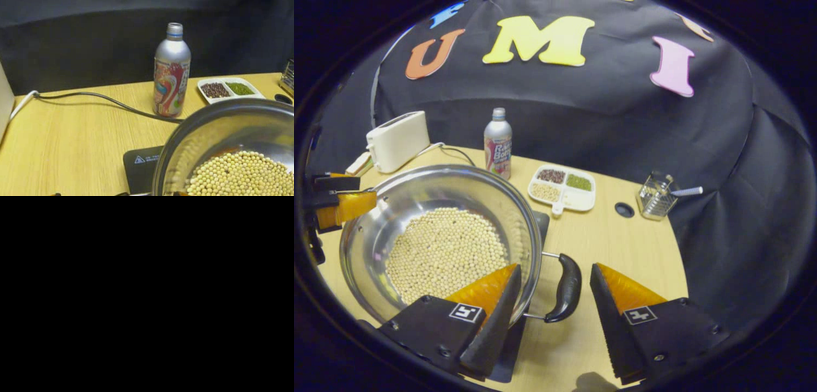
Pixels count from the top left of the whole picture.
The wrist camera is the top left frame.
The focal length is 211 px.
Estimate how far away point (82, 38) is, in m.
0.515
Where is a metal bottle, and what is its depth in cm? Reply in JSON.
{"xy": [171, 71], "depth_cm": 30.8}
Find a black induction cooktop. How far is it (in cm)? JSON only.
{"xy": [142, 167], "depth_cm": 23.8}
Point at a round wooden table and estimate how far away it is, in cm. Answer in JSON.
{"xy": [58, 146], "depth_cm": 31.1}
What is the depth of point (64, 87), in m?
0.578
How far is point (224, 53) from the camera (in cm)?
62.3
